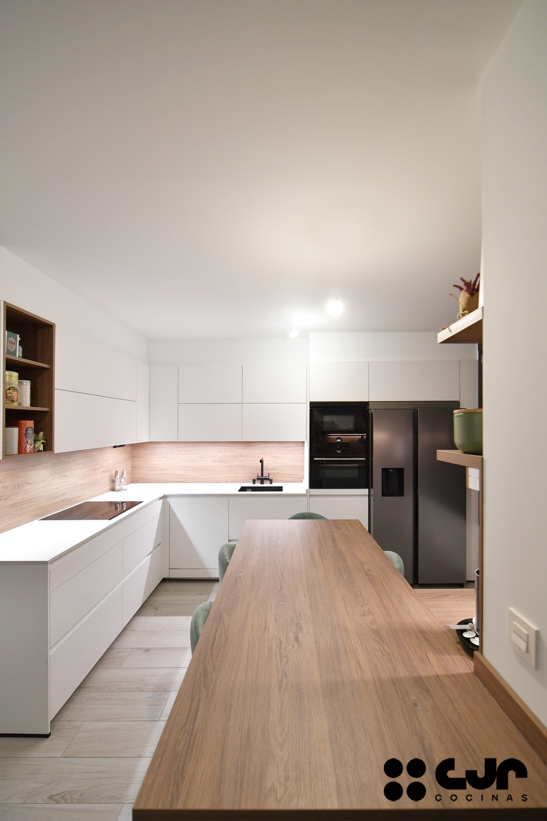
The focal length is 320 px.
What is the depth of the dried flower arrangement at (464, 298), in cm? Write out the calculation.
Edges: (460, 277), (460, 319)
Physical size: about 16.3 cm
Size in the image = 319 - 277 = 42 px
Distance from the camera = focal length * physical size / size in the image = 320 * 16.3 / 42 = 124.2 cm
